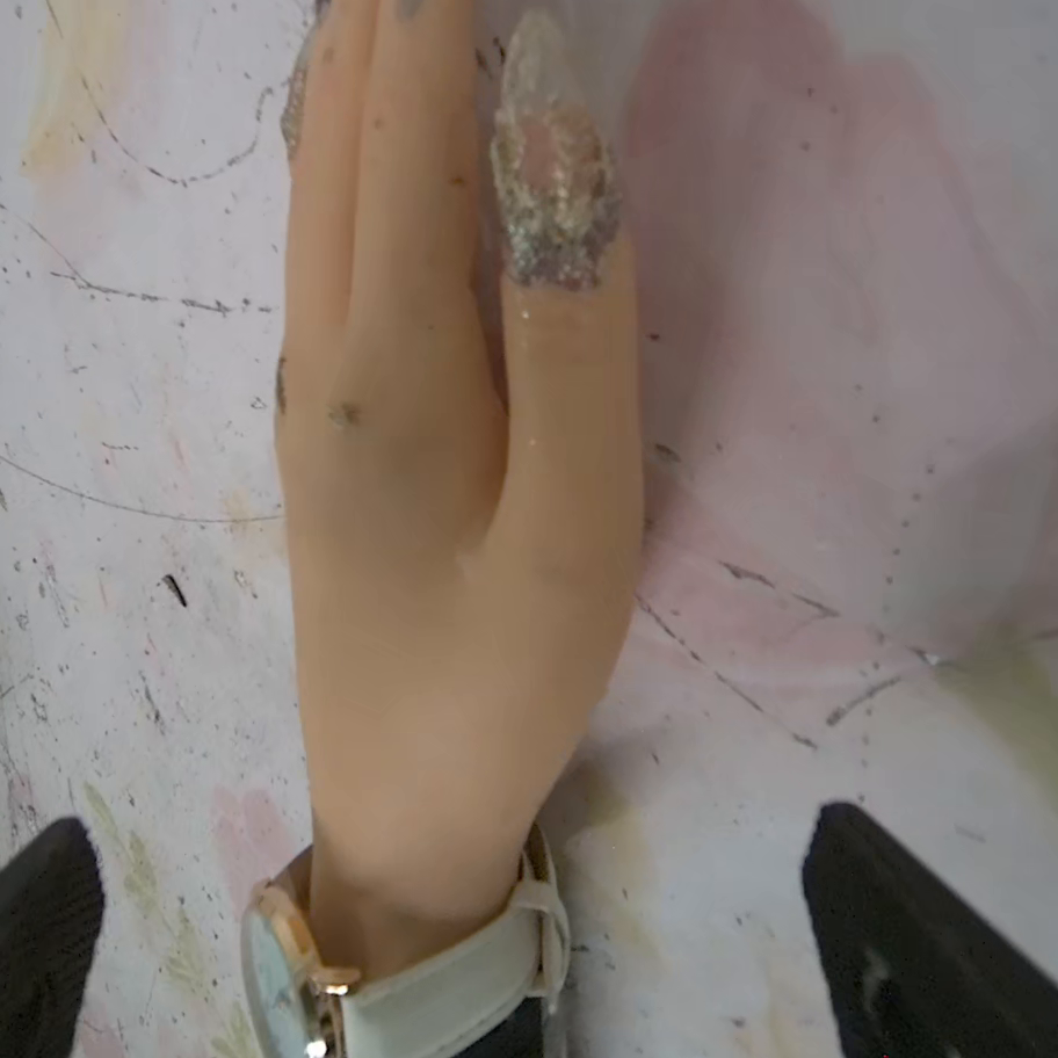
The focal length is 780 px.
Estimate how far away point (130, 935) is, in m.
0.323
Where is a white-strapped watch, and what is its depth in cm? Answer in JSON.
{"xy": [357, 1038], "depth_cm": 12.1}
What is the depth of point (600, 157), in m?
0.104
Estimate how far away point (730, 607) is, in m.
0.132
